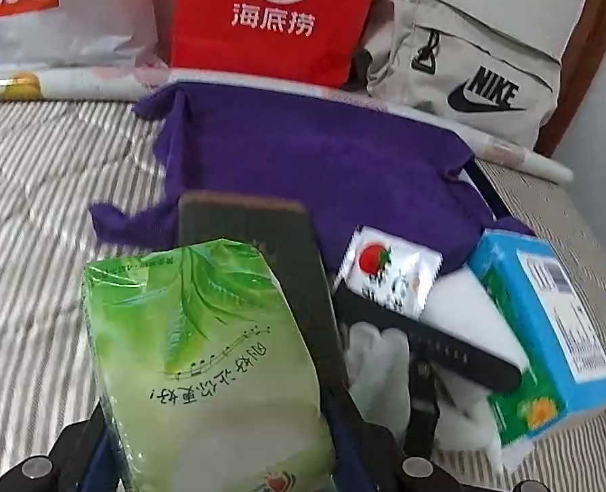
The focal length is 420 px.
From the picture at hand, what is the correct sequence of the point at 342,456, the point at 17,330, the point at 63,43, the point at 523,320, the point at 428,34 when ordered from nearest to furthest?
the point at 342,456, the point at 17,330, the point at 523,320, the point at 63,43, the point at 428,34

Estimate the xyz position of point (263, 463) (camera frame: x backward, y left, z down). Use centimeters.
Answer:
(-8.5, 0.8, 4.9)

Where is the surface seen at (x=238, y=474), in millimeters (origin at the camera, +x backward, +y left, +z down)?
(-81, 13, 51)

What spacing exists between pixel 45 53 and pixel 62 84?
0.042m

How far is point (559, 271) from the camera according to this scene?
12.09 inches

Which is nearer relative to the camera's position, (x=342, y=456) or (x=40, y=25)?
(x=342, y=456)

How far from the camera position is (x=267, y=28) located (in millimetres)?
444

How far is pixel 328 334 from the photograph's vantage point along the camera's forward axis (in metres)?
0.192

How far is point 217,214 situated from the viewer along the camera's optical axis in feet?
0.741

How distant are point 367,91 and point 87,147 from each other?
388 millimetres

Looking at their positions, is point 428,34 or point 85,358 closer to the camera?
point 85,358

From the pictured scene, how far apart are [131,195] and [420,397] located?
0.833 ft

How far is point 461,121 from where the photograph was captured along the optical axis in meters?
0.529

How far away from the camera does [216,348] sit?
100 mm

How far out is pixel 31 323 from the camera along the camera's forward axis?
207 millimetres

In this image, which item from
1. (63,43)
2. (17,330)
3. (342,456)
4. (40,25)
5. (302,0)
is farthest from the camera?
(302,0)

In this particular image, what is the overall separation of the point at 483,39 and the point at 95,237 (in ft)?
1.782

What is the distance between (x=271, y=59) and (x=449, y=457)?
453 mm

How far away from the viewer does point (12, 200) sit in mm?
268

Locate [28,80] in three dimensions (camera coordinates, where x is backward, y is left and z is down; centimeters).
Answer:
(-33.8, 27.3, -18.1)

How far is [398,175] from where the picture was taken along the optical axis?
43.1 centimetres

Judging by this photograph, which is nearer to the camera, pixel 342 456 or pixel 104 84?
pixel 342 456

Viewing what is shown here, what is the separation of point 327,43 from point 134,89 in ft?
0.789
